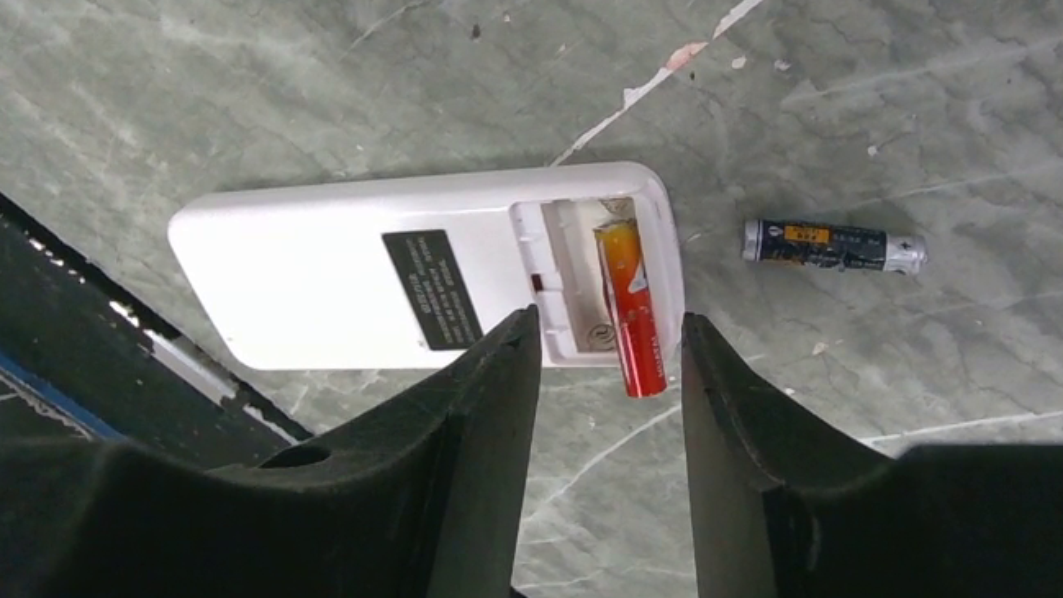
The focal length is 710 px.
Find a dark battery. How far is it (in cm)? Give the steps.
Position in the image: (832, 244)
Opposite edges: (742, 237), (926, 257)
Size in pixels = √((926 − 742)² + (257 − 237)²) = 185 px
Physical size ≈ 4.2 cm
Distance = focal length × physical size ÷ size in pixels = 710 × 4.2 ÷ 185 = 16.1 cm
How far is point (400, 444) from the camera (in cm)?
7.8
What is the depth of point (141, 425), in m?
0.257
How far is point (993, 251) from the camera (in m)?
0.168
